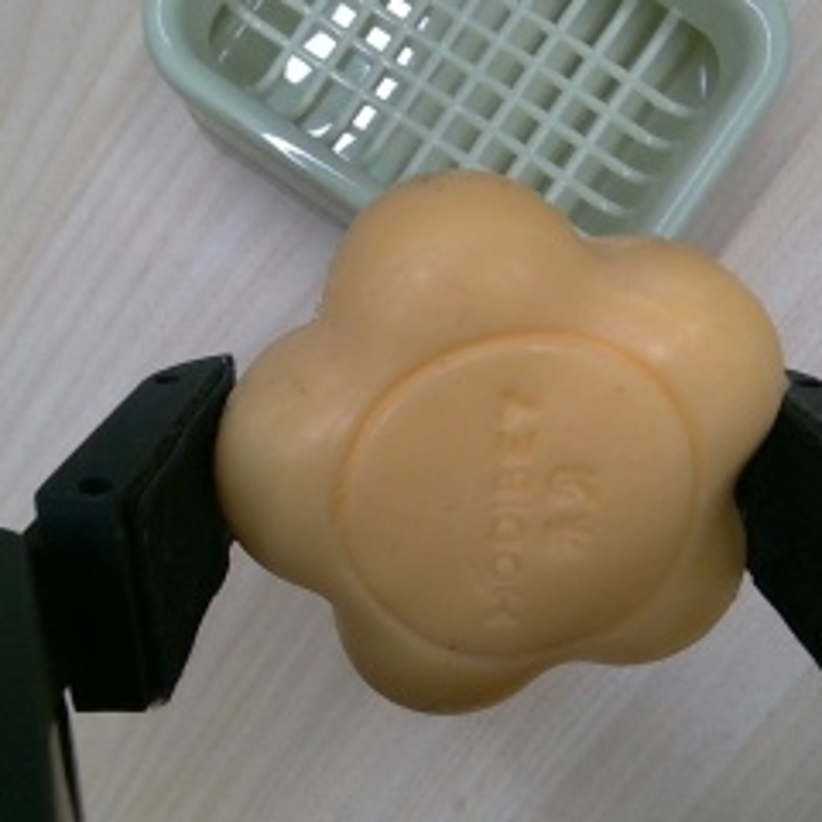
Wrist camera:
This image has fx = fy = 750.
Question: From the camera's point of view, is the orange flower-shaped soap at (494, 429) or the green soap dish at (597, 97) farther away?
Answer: green soap dish

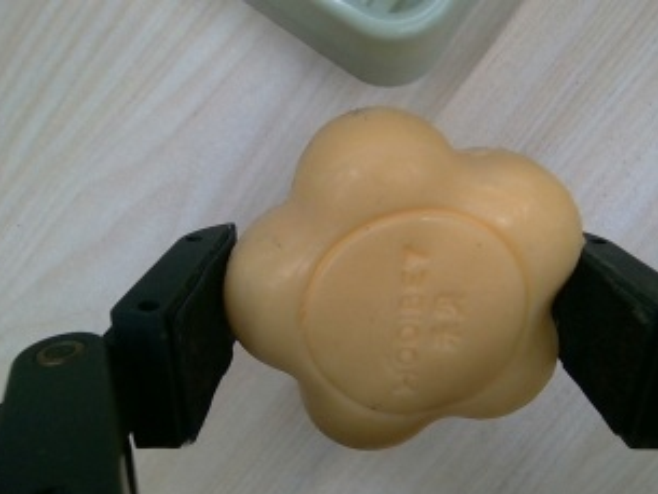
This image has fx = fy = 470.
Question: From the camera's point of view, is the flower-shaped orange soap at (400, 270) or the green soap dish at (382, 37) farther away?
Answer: green soap dish

